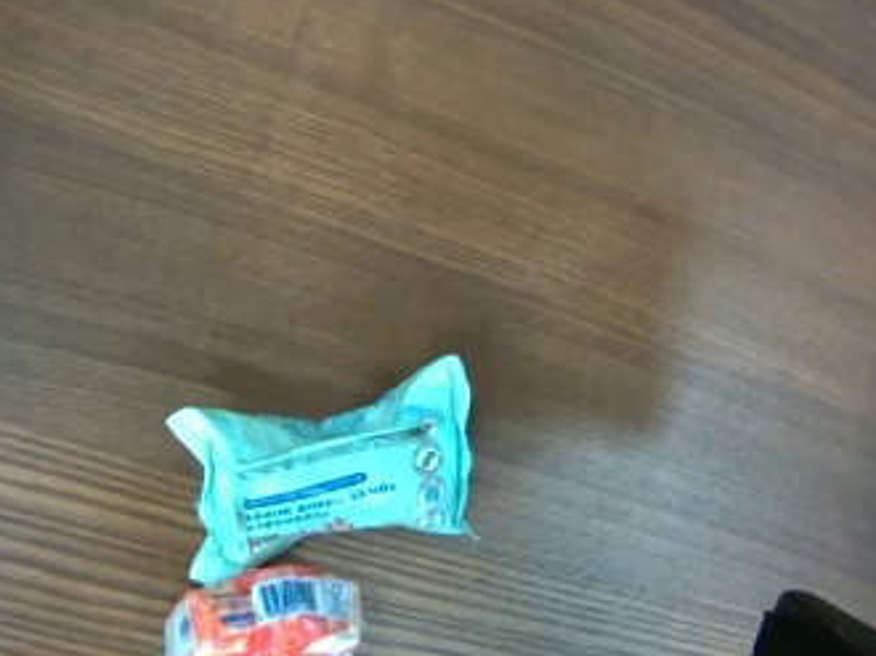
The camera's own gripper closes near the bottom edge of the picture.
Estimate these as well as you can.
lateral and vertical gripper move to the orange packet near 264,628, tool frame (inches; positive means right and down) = (-1.1, 6.8)
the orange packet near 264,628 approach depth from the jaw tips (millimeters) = 176
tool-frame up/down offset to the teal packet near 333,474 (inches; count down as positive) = 4.8
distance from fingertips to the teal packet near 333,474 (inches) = 9.3
